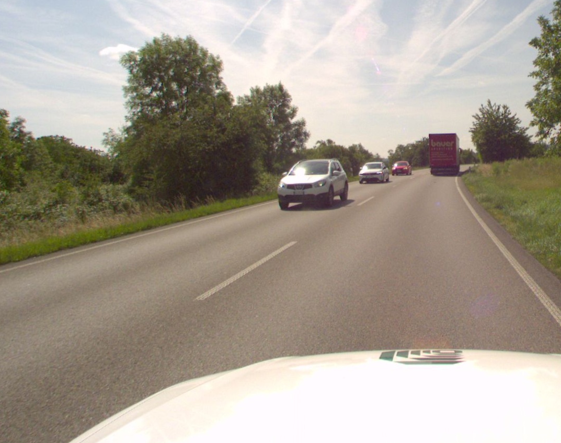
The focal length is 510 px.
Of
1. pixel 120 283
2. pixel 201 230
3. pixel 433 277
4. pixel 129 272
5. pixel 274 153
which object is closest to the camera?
pixel 433 277

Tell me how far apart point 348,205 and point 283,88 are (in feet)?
119

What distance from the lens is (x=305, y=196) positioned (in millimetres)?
18022

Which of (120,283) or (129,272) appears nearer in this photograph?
(120,283)

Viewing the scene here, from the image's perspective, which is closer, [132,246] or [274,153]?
[132,246]

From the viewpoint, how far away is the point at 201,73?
3478 centimetres

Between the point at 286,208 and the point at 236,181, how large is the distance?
10.3 m

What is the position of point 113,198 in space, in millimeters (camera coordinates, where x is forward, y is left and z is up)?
(29090, 8079, 1289)

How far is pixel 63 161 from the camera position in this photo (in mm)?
68351

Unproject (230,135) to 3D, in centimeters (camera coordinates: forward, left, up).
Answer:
(2599, 223, 421)

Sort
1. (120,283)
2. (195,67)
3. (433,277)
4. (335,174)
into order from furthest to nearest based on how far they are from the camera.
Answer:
1. (195,67)
2. (335,174)
3. (120,283)
4. (433,277)

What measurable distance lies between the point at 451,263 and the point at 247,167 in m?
22.1

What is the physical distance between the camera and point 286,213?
52.1ft

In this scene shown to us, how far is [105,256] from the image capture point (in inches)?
394

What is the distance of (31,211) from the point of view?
26.9 meters

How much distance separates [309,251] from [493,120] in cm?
6210

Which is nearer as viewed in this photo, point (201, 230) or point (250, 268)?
point (250, 268)

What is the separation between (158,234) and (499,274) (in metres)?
8.52

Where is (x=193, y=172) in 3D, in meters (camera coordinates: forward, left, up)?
(26.13, 3.90, 2.39)

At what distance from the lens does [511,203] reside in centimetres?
1345

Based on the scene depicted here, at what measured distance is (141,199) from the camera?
31.8 m

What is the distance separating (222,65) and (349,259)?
3119 cm

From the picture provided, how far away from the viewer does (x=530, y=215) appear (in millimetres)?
11124
